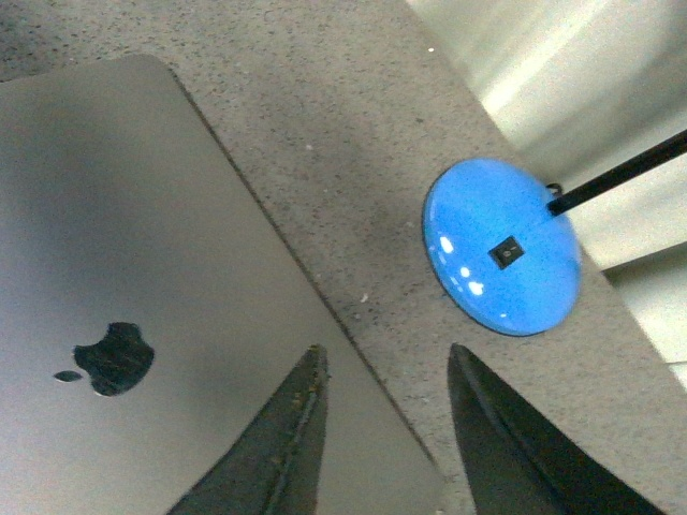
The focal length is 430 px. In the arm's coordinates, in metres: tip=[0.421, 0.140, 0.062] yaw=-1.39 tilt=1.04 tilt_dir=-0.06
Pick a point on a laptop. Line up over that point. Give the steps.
Laptop: pixel (140, 246)
Where the gripper would land: (257, 418)
Error right in the image ≈ -0.070 m
Error up in the image ≈ 0.079 m
Image right, in the arm's axes = (cos(yaw), sin(yaw)) = (cos(-1.39), sin(-1.39)) = (0.180, -0.984)
Image up, in the arm's axes = (-sin(yaw), cos(yaw)) = (0.984, 0.180)
Move = error right · image right + error up · image up = -0.070 · (0.180, -0.984) + 0.079 · (0.984, 0.180) = (0.065, 0.083) m
Goal = tip + move = (0.421, 0.140) + (0.065, 0.083) = (0.486, 0.223) m
Length of the move = √(0.065² + 0.083²) = 0.105 m
Lined up to begin with (within 0.02 m)? 0.105 ≥ 0.02, so no
